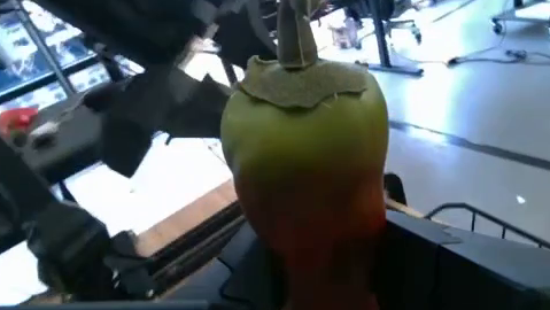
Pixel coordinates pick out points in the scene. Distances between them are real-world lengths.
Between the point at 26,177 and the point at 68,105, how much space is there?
0.69m

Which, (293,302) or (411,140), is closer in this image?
(293,302)

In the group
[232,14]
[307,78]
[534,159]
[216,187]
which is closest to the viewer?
[307,78]

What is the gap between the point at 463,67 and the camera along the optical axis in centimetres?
292.2

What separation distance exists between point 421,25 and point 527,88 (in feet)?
6.55

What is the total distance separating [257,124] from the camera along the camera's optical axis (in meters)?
0.07

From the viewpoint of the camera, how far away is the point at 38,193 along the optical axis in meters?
0.45

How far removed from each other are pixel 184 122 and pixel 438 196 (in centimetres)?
172.7

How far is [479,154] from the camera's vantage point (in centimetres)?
190.9

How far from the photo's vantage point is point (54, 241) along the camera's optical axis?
1.443 ft

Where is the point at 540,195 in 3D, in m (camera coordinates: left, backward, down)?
(-1.130, -1.541, 0.174)

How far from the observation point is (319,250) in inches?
3.09

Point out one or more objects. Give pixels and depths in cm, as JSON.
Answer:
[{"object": "held pepper", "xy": [311, 185], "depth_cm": 7.2}]

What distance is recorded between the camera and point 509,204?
155.3 centimetres

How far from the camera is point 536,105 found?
2128 mm

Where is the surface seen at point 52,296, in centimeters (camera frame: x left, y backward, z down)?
(35.6, -59.5, 22.7)

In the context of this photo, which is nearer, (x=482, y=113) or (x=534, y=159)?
(x=534, y=159)

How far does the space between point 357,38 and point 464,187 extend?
271.3 cm
